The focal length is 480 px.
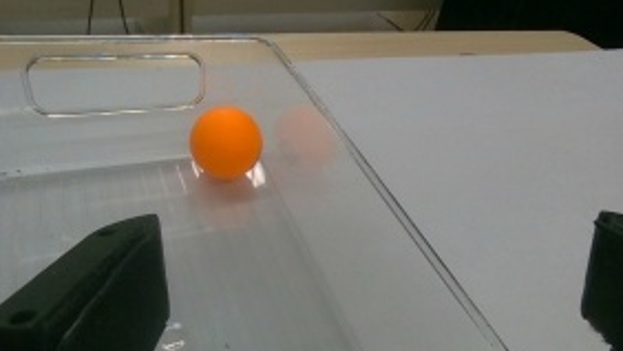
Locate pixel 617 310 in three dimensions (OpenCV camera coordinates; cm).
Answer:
(5.2, 2.3, 7.8)

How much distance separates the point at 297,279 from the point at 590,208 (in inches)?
8.83

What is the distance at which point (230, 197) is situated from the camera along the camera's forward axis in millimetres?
279

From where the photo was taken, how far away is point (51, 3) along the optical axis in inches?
50.90

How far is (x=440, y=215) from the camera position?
297 millimetres

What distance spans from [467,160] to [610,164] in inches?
5.15

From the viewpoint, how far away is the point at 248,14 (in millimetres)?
1547

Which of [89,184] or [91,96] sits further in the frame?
[91,96]

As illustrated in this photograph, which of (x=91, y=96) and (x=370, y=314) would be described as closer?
(x=370, y=314)

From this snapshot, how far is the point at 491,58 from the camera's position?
507mm

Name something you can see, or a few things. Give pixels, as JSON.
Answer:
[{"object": "clear tray", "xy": [323, 107]}]

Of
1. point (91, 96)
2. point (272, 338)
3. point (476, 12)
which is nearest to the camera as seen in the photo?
point (272, 338)

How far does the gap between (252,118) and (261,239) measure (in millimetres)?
83

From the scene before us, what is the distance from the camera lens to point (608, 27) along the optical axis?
1107 millimetres

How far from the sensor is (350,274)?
23.0 cm

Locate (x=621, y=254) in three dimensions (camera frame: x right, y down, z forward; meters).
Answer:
(0.052, 0.013, 0.077)

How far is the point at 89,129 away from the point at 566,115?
1.291ft

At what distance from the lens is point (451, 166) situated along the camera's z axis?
341 millimetres
